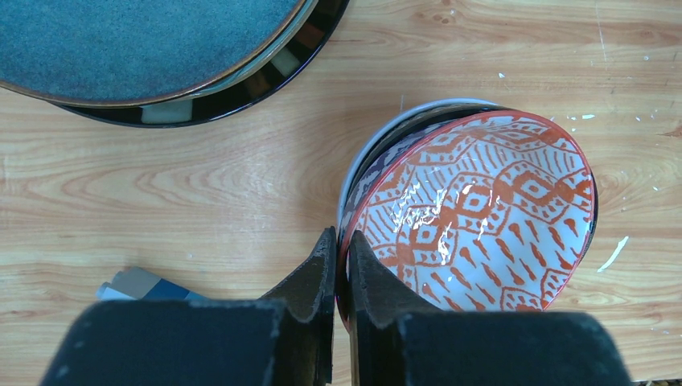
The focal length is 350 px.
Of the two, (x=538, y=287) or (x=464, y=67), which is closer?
(x=538, y=287)

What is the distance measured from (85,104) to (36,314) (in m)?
0.161

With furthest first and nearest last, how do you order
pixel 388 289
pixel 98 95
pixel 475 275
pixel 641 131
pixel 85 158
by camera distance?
pixel 641 131 > pixel 85 158 > pixel 475 275 > pixel 98 95 > pixel 388 289

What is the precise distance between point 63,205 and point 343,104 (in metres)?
0.183

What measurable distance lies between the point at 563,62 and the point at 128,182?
29.0cm

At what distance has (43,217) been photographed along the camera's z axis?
21.2 cm

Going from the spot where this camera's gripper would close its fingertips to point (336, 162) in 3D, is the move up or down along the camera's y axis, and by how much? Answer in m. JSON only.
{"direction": "up", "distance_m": 0.040}

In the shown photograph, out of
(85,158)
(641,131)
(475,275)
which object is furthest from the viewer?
(641,131)

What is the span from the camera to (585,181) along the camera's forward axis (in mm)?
144

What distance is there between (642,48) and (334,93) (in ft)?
0.692

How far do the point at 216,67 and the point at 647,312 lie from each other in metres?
0.350

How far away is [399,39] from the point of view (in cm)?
21.5

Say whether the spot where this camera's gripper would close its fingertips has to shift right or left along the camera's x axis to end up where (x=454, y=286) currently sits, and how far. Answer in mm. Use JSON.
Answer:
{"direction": "right", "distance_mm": 56}

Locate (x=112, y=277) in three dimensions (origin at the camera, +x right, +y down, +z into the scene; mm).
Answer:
(-152, 53, 222)

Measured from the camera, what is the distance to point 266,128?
216 mm

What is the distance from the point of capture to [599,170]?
0.804ft

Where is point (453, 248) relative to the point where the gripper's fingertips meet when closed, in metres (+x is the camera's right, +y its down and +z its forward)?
(0.056, 0.009, 0.029)

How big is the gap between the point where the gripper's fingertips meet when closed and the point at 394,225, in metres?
0.035

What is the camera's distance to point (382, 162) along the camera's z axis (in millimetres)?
133

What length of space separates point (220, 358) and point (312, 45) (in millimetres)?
183

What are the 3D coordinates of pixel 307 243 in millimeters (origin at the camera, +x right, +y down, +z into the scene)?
(-27, 31, 232)

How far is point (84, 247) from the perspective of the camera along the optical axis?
0.217 meters

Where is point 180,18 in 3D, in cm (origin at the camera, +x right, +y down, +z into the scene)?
(-7.8, -8.3, 16.1)

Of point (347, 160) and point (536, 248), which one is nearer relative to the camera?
point (536, 248)

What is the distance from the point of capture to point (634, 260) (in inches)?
10.29

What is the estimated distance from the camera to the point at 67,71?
0.152 meters

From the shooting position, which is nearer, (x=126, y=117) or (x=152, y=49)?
(x=152, y=49)
